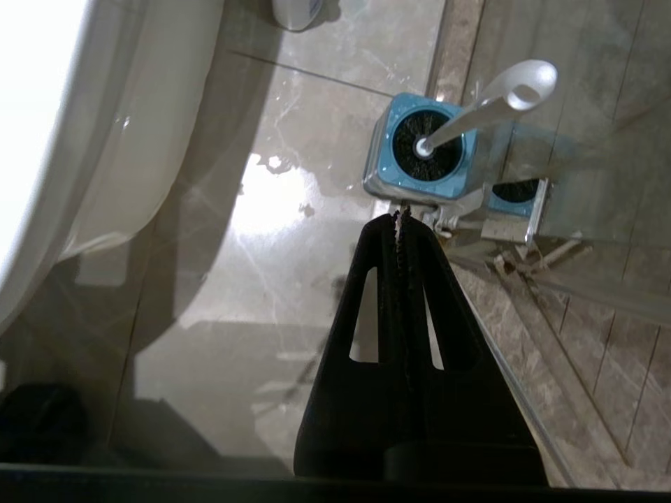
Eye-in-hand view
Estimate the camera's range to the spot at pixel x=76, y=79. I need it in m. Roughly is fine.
Estimated at 0.24 meters.

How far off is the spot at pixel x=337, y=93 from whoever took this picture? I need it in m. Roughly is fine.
0.65 meters.

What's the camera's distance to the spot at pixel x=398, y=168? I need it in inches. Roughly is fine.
Close to 20 inches.

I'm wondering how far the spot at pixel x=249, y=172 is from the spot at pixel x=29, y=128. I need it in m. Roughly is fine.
0.42 meters

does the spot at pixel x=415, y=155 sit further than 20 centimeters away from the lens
yes

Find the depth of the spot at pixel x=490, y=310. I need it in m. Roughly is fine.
0.66 meters, roughly.

